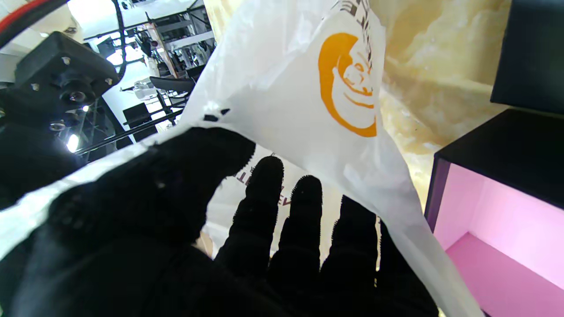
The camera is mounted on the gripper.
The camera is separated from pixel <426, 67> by 197 mm.
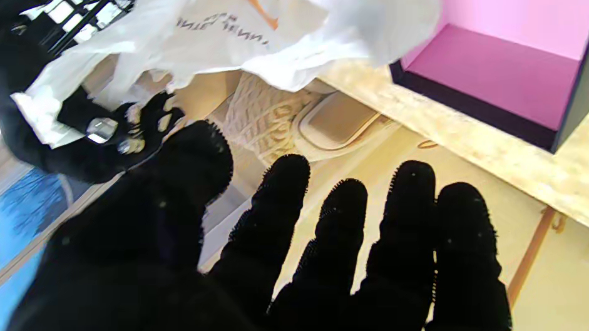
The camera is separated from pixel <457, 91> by 268 mm.
